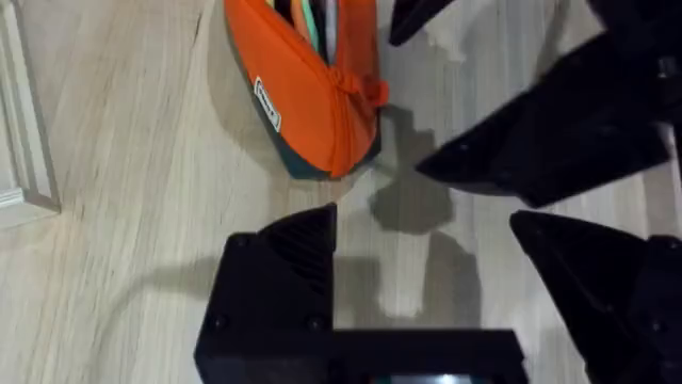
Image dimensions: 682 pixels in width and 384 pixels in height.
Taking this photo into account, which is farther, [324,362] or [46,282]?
[46,282]

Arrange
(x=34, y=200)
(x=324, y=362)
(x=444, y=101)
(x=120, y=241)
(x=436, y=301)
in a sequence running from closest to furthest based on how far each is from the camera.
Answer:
1. (x=324, y=362)
2. (x=34, y=200)
3. (x=120, y=241)
4. (x=436, y=301)
5. (x=444, y=101)

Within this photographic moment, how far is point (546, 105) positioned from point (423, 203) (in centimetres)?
17.4

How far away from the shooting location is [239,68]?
0.331 metres

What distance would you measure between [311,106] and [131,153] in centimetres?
15.2

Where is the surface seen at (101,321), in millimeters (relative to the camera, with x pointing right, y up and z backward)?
(-165, -87, -270)

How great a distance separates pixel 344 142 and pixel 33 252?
23.4 centimetres

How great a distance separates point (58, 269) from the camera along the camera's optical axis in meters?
0.274

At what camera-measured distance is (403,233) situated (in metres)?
0.317

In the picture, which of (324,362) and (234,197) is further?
(234,197)

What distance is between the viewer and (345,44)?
0.841 ft

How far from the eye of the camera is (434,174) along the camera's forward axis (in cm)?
21.1

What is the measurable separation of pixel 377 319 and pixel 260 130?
0.583 feet

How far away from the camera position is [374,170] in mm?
327

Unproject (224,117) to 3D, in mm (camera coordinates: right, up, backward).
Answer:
(-93, 64, -319)

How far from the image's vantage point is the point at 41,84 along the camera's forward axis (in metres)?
0.304

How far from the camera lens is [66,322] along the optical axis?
0.267 metres

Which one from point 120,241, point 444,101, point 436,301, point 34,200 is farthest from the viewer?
point 444,101

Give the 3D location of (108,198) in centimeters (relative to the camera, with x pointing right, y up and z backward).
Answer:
(-17.2, -0.2, -29.0)

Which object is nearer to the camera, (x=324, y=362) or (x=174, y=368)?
(x=324, y=362)

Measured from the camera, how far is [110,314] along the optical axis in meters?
0.272

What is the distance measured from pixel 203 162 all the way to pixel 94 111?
9.4cm

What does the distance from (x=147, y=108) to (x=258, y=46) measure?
12.0cm
